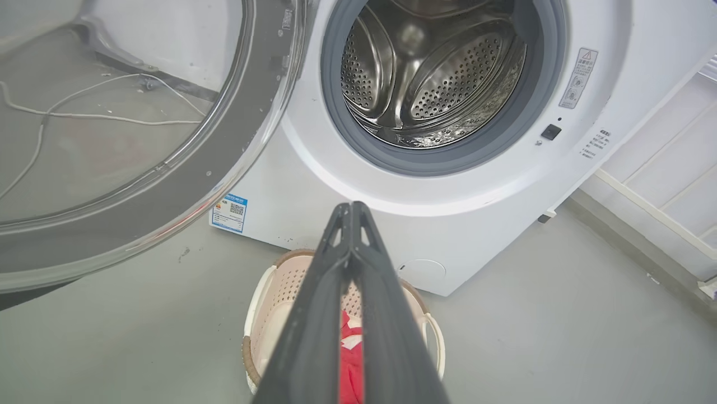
> I'm checking: the spot at pixel (376, 116) further than 50 centimetres from the camera? Return a boolean.
True
> Which of the spot at pixel (627, 222) and the spot at pixel (201, 347) is at the front, depth-wise?
The spot at pixel (201, 347)
> Estimate the true distance between the spot at pixel (542, 240) and the spot at pixel (600, 154). A rough figure will do. Spell it out.
Eighty-seven centimetres
> Compare the depth of the spot at pixel (600, 154) and the spot at pixel (466, 16); which is closer to the camera?
The spot at pixel (600, 154)
> Say the depth of the spot at pixel (542, 240). A rough figure will do. Spell it out.
One hundred fifteen centimetres
> So how far away from us is the spot at pixel (548, 135) in this picture? A rough figure will do. Spell it out.
Forty-three centimetres
> How far do you reckon the spot at pixel (466, 16) is from the spot at pixel (376, 116)? A rough figure will do. Spell it out.
Thirty-four centimetres
